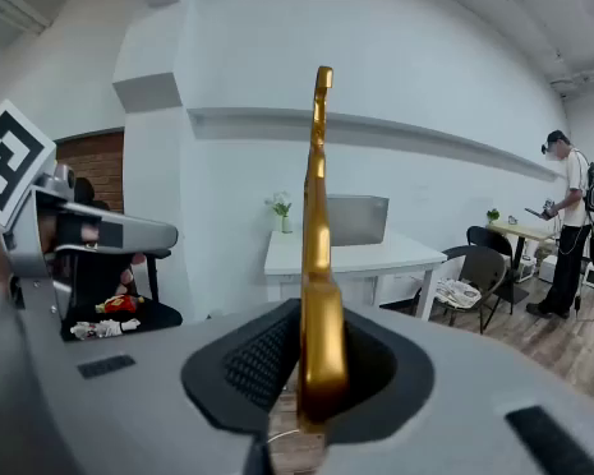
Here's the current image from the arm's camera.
Say the depth of the point at (x=197, y=197). (Unit: inches) Leave out the unit.
Answer: 45.0
Please identify which of the point at (x=142, y=196) and the point at (x=472, y=244) is nearest the camera.
Answer: point at (x=142, y=196)
I'm trying to tell which is farther from the camera, the point at (x=428, y=253) or the point at (x=438, y=123).
Answer: point at (x=438, y=123)
Give me the depth of the point at (x=414, y=56). (Unit: inches) Leave out the unit.
Answer: 33.8
Give an estimate of the distance between the point at (x=428, y=253) and the point at (x=472, y=244). (Unit: inches) Leave out the unit.
Answer: 41.0
How far does the camera sit from the point at (x=183, y=203)? (Unit: inches) Leave out the unit.
Answer: 39.0
